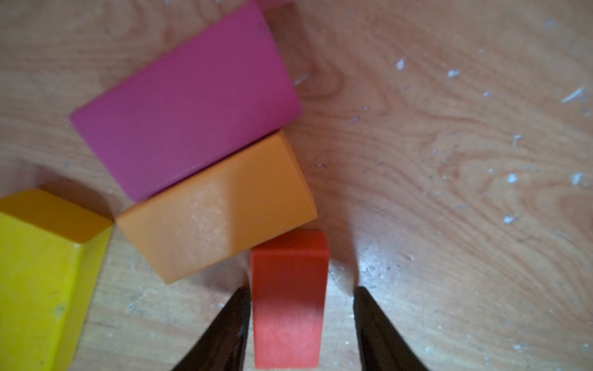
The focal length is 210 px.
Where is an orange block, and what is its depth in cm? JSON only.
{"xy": [218, 206], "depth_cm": 6.7}
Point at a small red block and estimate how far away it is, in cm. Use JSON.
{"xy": [288, 298], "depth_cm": 8.0}
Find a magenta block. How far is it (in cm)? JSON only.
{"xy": [186, 102], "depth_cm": 5.7}
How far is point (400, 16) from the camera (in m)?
0.065
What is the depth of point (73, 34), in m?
0.063
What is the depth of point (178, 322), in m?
0.100
